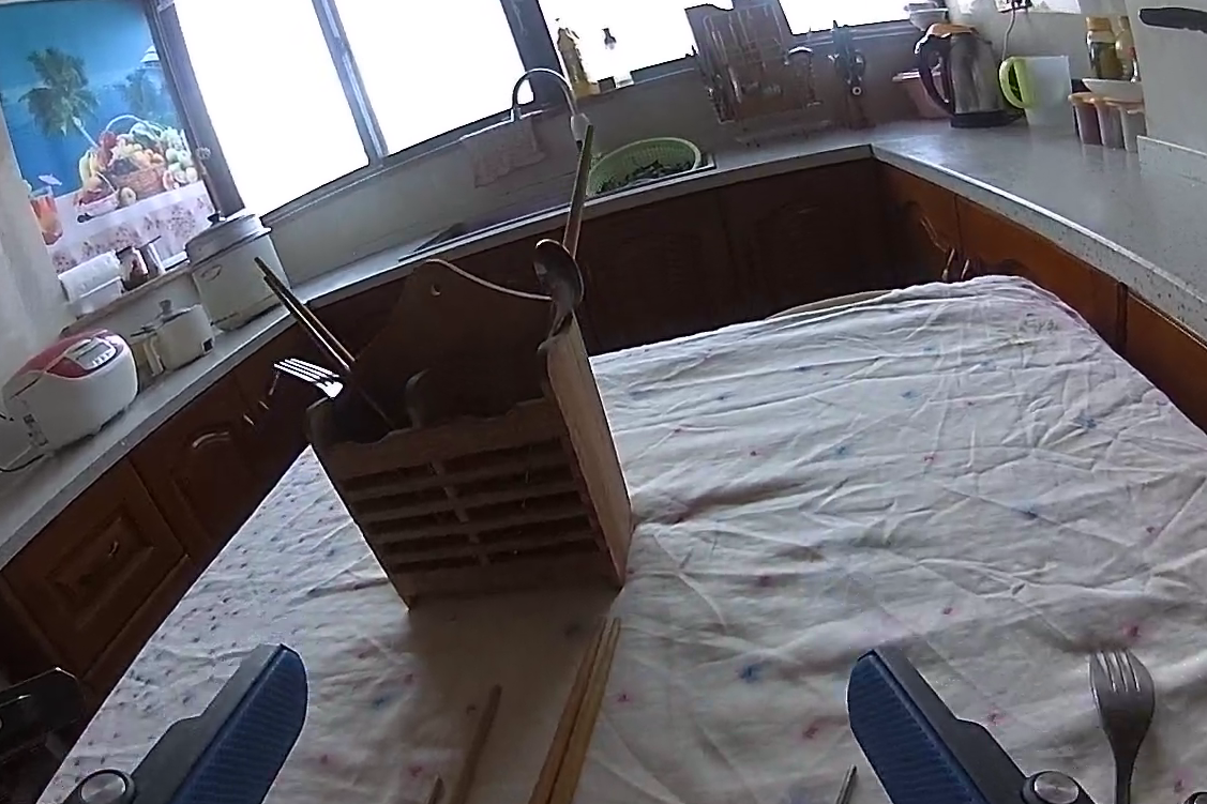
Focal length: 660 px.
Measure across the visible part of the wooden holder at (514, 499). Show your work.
True size ≈ 18.7 cm
Edges: (413, 274), (505, 588)
Apparent size = sqrt((505 - 413)^2 + (588 - 274)^2) = 327 px
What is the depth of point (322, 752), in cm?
30.4
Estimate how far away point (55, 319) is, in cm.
134.5
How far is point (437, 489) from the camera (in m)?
0.34
